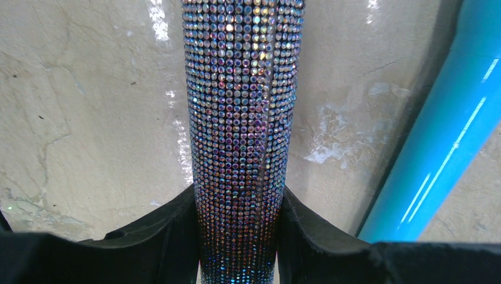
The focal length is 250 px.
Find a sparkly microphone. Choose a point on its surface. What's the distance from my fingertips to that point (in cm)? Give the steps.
Where the fingertips would meet: at (240, 186), depth ≈ 14.8 cm
Sparkly microphone: at (242, 32), depth ≈ 7.6 cm
Forward = object depth − fingertip depth = 7.6 − 14.8 = -7.2 cm
Right of the fingertips ≈ 0.4 cm
Down from the fingertips ≈ -5.8 cm
Straight-line distance = √(forward² + right² + down²) = √((-7.2)² + 0.4² + (-5.8)²) = 9.3 cm
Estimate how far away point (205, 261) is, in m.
0.113
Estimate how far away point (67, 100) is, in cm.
16.4
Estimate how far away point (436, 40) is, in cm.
14.2
